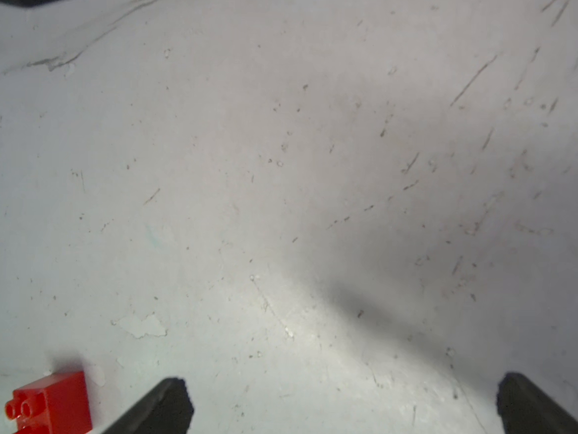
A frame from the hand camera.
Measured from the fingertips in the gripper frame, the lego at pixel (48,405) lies 15.4 centimetres to the left, 8.0 centimetres down and 5.0 centimetres forward.
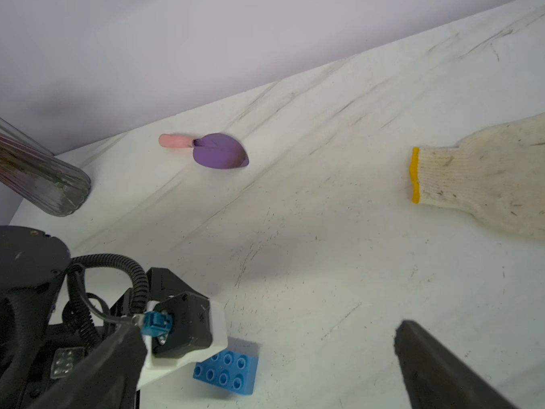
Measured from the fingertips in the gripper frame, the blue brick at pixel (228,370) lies 3.9 centimetres to the left, 19.9 centimetres down and 10.7 centimetres forward.
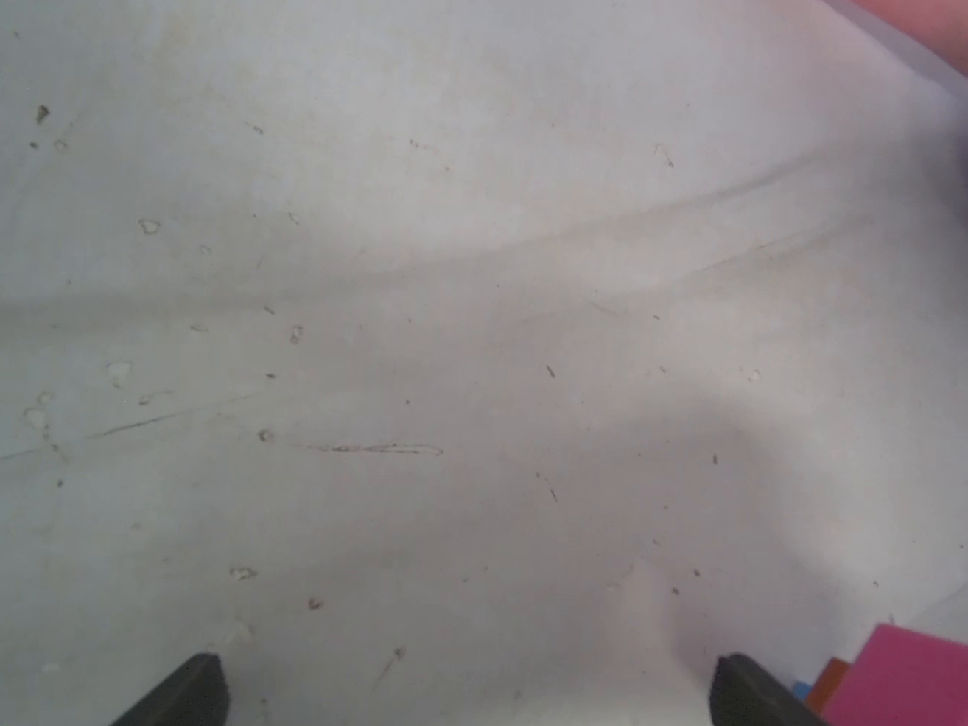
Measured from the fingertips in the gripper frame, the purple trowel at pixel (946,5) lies 13.5 centimetres to the right, 11.9 centimetres up and 11.3 centimetres forward.
